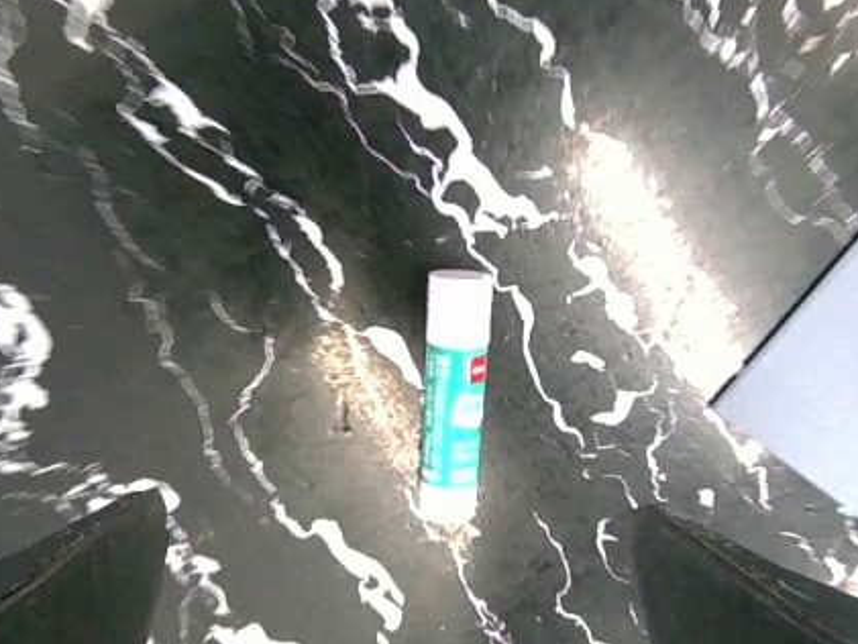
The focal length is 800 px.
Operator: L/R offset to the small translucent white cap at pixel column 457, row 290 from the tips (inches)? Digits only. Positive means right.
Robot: +0.6
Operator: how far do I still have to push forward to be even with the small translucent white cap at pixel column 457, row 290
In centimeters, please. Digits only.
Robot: 10.1
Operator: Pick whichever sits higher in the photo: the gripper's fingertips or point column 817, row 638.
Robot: the gripper's fingertips
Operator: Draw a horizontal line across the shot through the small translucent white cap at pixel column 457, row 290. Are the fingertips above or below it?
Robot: below
